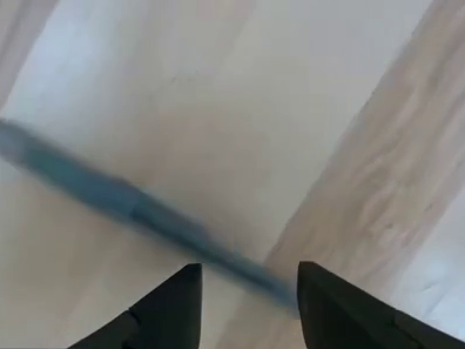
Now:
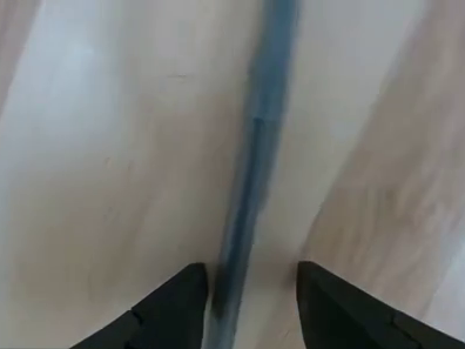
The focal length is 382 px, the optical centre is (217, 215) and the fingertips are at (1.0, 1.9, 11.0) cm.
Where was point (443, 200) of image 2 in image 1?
[398, 221]
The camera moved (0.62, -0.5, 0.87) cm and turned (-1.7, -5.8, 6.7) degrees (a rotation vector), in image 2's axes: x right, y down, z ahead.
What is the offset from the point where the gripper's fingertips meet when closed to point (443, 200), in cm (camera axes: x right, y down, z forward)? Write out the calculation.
Match in image 1: (398, 221)
Lens distortion: small
With the camera's turn undone = (398, 221) rotated by (1.7, 5.8, -6.7) degrees = (447, 185)
Parallax in y = 185 - 200 = -15 px
Pixels from centre = 185 - 215 = -30 px
Depth = (focal length × move down - pixels from centre × move ahead) / parallax = (382 × (-0.5) - (-30) × 0.87) / (-15) = (-191 - (-26.1)) / (-15) = -164.9 / (-15) = 11.0 cm
Right of the camera = (x - centre x) × depth / focal length = (443 - 217) × 11.0 / 382 = 6.5 cm
Down from the camera = (y - centre y) × depth / focal length = (200 - 215) × 11.0 / 382 = -0.4 cm
Offset = (right, down, depth) - fingertips = (6.5, -0.4, 11.0) - (1.0, 1.9, 11.0) = (5.5, -2.3, 0.0) cm
Would the fingertips close on that exact spot? no
